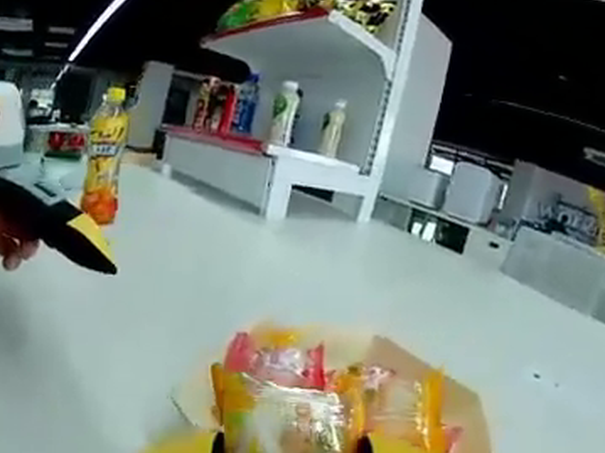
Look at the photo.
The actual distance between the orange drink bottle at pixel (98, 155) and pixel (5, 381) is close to 0.397 m.
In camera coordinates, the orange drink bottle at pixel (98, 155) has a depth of 0.474 m.
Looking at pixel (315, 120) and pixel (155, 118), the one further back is pixel (155, 118).
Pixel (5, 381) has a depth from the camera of 0.158 m.
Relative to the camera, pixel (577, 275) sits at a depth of 0.779 m.
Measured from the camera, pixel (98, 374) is 0.203 m away.
